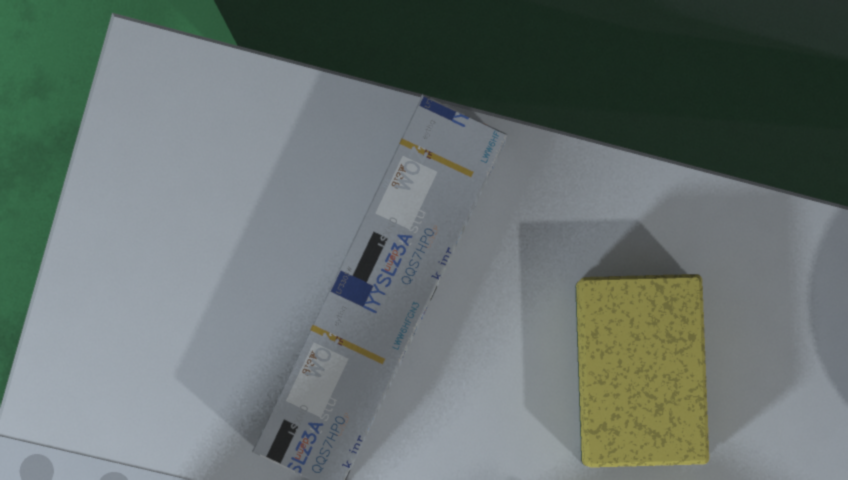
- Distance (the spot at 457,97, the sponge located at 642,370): 60cm
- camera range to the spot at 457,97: 157cm
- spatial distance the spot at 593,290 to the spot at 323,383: 14cm
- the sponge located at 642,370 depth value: 100cm
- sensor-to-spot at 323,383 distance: 99cm
